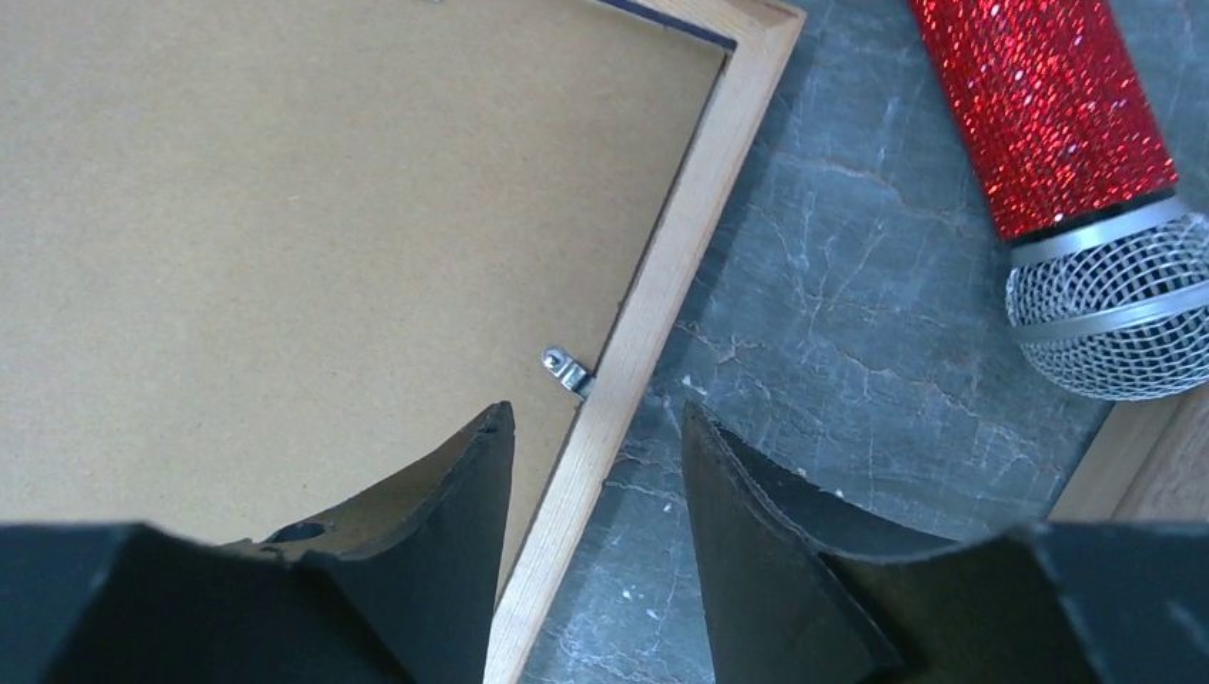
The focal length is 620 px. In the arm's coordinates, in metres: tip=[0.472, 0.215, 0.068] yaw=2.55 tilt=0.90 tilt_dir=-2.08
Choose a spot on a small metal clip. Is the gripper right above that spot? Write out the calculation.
Small metal clip: at (561, 364)
Where the gripper would land: (610, 402)
Gap right in the picture ≈ -0.017 m
Gap up in the picture ≈ 0.010 m
Picture right, in the arm's axes = (cos(yaw), sin(yaw)) = (cos(2.55), sin(2.55)) = (-0.830, 0.558)
Picture up, in the arm's axes = (-sin(yaw), cos(yaw)) = (-0.558, -0.830)
Move = gap right * picture right + gap up * picture up = -0.017 * (-0.830, 0.558) + 0.010 * (-0.558, -0.830) = (0.009, -0.018) m
Target = tip + move = (0.472, 0.215) + (0.009, -0.018) = (0.481, 0.197) m
Distance to move = sqrt(0.009^2 + (-0.018)^2) = 0.02012 m
Lined up (within 0.02 m)? 0.02012 >= 0.02, so no
